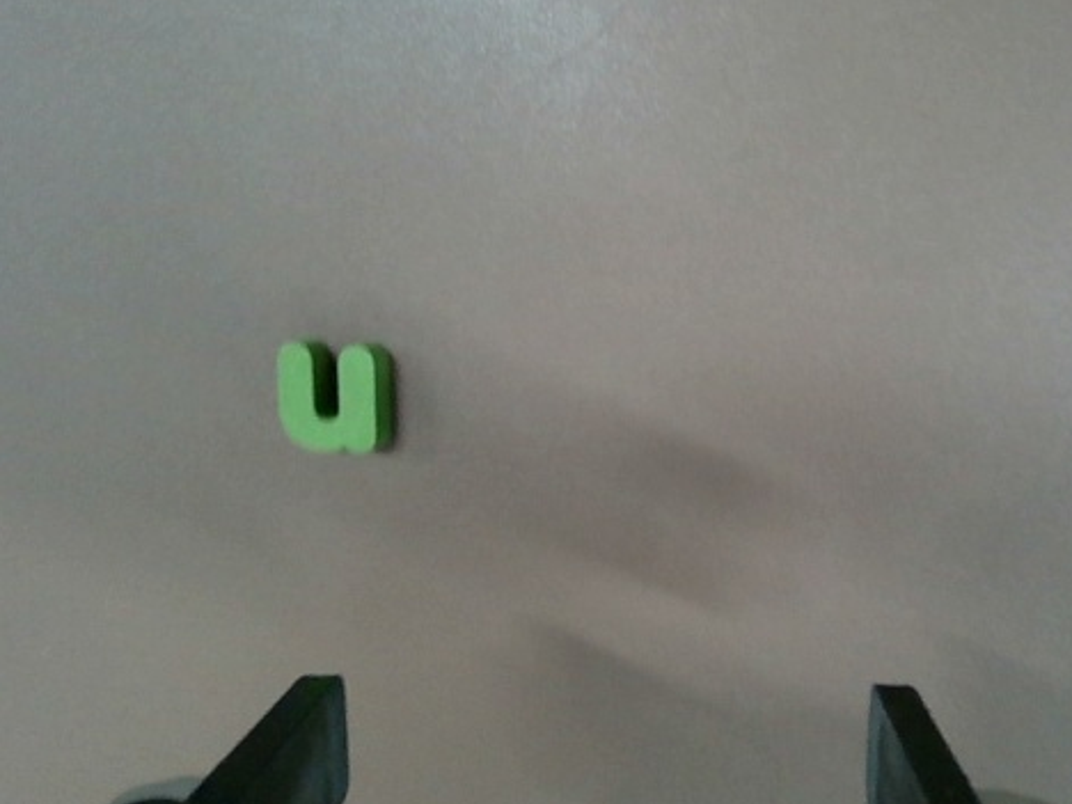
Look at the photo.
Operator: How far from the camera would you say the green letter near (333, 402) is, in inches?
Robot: About 7.9 in.
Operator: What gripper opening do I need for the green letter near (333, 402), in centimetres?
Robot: Just about 2.5 cm.
